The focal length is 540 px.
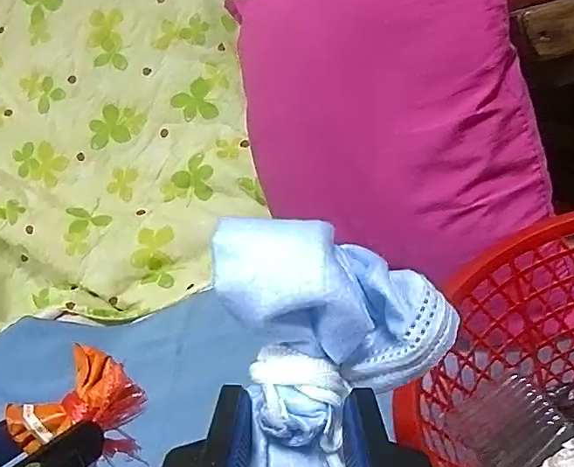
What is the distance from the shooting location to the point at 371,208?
40.6 cm

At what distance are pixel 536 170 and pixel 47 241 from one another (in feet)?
3.126

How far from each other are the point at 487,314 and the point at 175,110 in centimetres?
94.0

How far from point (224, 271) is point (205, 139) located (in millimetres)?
989

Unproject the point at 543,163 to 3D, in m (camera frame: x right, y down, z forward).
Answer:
(0.179, -0.050, 0.342)

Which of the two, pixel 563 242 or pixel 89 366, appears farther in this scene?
pixel 563 242

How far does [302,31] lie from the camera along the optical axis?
43.5 cm

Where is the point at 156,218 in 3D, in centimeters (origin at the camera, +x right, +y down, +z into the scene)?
(-25.9, -3.1, 104.8)

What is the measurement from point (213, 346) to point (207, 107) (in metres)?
0.596

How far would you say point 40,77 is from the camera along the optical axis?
1.090 m

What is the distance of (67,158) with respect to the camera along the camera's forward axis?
1102 millimetres

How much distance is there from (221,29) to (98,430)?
37.46 inches

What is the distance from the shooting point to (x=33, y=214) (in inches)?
41.30

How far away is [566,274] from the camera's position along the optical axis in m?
0.278

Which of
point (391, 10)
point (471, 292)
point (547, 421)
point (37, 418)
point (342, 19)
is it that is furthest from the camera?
point (342, 19)

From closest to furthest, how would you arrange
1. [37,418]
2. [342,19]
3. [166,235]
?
[37,418] → [342,19] → [166,235]

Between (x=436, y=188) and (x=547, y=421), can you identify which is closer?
(x=547, y=421)

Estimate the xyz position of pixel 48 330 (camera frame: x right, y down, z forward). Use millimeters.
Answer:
(-407, 161, 840)

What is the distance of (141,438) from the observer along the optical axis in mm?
508

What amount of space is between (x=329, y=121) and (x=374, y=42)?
8.2 centimetres

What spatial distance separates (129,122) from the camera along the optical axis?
1102 millimetres

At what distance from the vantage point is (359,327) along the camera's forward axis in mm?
123

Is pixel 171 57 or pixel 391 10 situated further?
pixel 171 57
